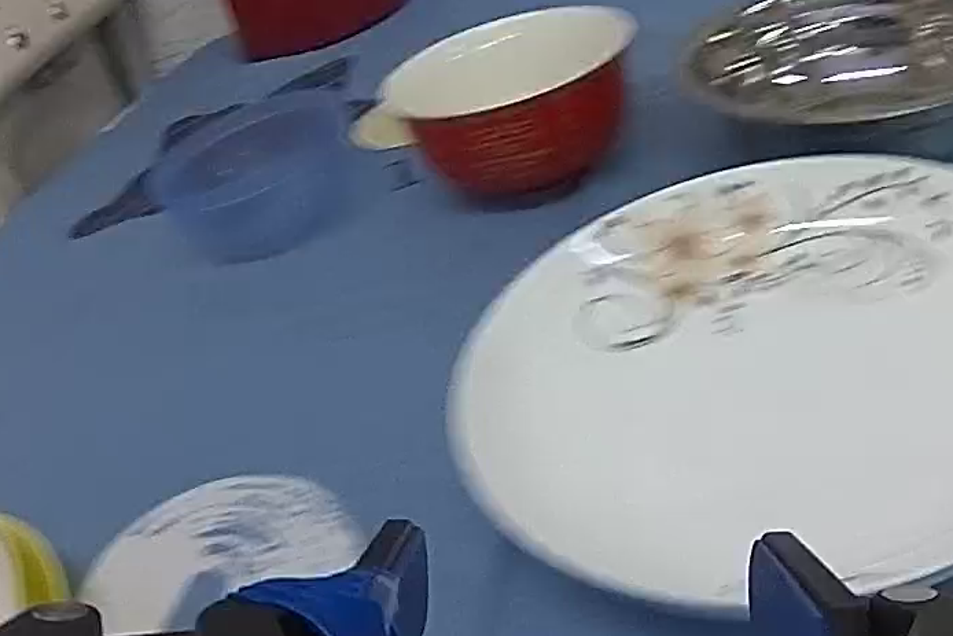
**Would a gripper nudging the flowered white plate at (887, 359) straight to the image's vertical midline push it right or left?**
left

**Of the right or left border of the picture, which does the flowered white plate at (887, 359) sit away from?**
left

